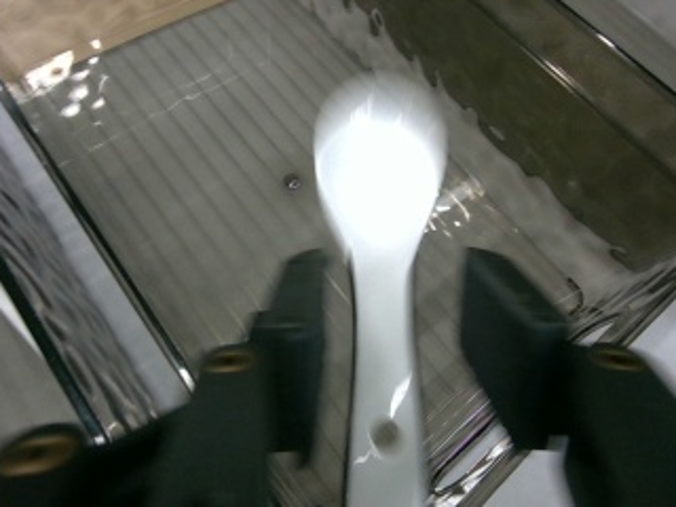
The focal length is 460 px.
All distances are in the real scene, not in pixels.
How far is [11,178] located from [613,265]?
0.275 metres

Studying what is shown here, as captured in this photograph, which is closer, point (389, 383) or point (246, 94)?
point (389, 383)

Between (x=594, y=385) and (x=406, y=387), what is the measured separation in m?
0.128

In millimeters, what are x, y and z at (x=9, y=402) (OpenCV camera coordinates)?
(-122, 55, 174)

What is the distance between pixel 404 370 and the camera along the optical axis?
0.611 feet

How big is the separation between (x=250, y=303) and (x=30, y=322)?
0.293ft

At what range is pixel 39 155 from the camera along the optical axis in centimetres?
21.4

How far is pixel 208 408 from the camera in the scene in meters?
0.062

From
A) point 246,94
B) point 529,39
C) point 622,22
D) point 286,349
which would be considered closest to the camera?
point 286,349

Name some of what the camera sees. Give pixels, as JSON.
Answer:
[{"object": "white spoon", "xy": [381, 212]}]

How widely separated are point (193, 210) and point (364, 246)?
0.079 metres

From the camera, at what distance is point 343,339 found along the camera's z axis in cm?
19.1

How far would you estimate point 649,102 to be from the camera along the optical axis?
0.158 meters

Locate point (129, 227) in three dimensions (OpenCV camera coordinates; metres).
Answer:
(-0.091, -0.012, 0.204)

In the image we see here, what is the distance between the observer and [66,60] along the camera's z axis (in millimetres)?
236

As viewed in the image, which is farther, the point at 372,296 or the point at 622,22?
the point at 622,22

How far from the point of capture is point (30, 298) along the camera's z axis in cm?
11.8

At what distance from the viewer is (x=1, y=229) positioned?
0.442 ft
